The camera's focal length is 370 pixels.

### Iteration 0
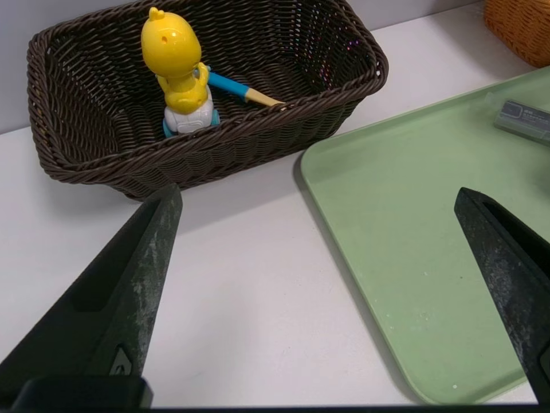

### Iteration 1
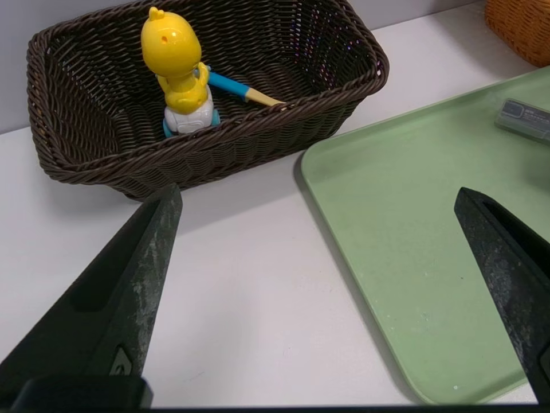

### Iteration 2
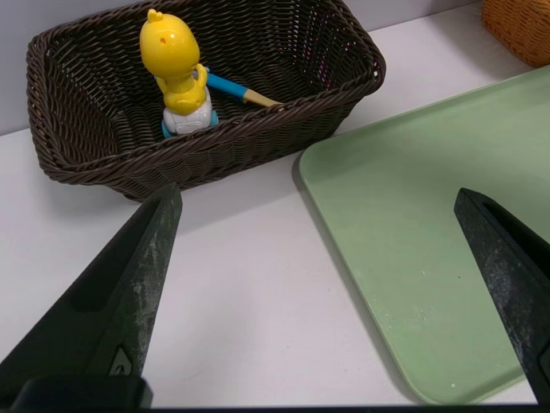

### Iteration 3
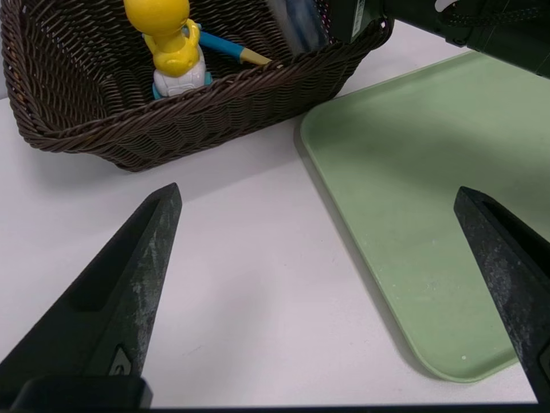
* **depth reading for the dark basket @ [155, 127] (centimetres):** 28
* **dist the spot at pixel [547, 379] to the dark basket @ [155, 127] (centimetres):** 27
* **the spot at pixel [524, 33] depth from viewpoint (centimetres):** 20
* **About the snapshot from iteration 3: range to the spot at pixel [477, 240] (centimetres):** 11
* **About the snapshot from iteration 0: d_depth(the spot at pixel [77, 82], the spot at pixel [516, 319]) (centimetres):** 30
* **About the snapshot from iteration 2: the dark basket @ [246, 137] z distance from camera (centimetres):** 31
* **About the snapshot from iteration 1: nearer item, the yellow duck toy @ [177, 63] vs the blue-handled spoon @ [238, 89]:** yellow duck toy
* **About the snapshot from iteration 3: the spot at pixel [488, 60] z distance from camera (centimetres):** 38
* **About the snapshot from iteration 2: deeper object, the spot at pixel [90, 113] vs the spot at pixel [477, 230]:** spot at pixel [90, 113]
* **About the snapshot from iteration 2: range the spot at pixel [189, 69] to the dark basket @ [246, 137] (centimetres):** 9
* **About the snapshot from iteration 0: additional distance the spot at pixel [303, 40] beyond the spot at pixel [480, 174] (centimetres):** 7
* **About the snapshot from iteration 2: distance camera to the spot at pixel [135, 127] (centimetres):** 42
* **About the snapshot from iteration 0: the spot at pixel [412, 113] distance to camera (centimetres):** 40
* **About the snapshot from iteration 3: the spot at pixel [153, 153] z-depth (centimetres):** 33
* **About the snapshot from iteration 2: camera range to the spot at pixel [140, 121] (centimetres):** 43
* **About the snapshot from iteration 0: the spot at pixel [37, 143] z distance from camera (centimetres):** 29
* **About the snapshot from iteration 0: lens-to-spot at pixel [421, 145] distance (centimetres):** 39
